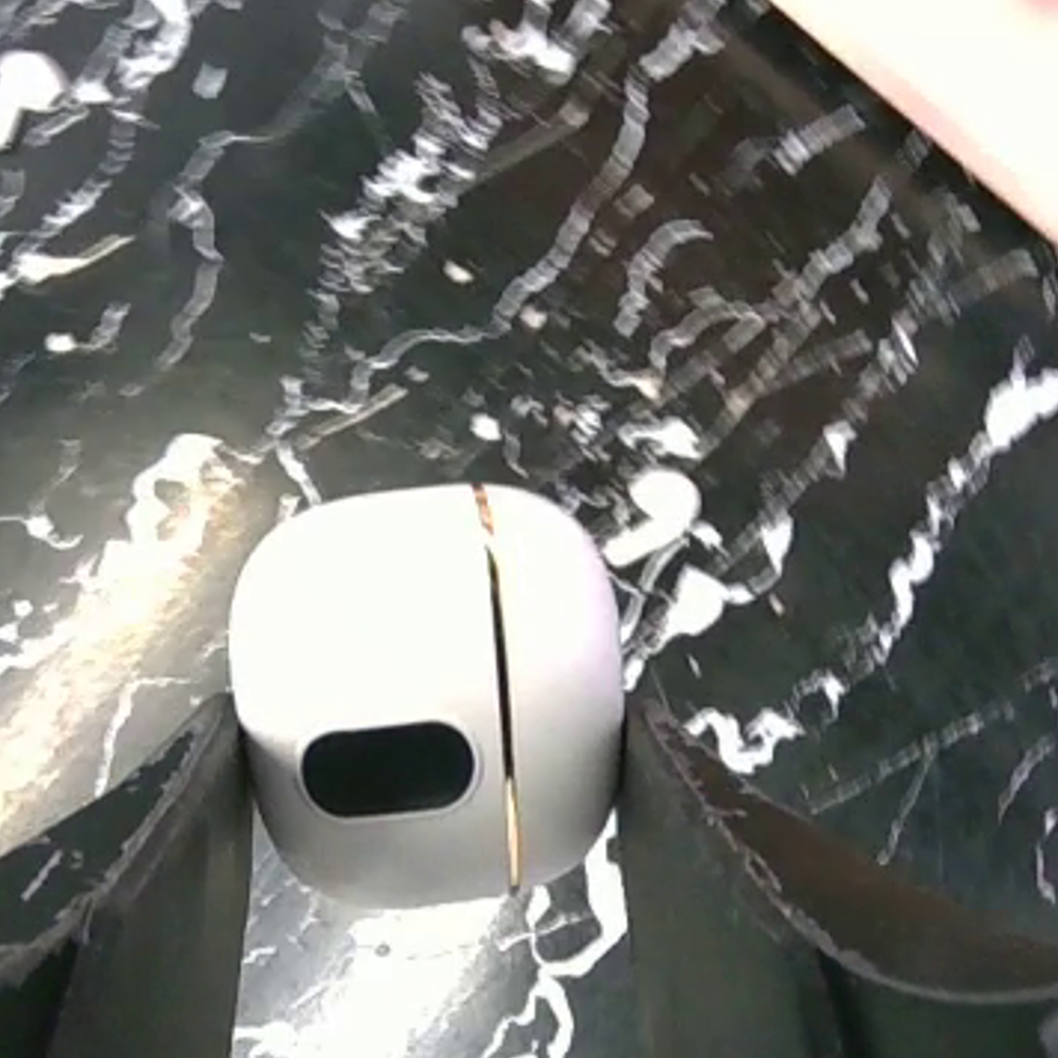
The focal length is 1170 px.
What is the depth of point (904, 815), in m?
0.327
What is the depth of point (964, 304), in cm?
34.0
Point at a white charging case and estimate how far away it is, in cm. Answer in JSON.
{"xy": [423, 634], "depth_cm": 12.5}
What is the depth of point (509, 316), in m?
0.352
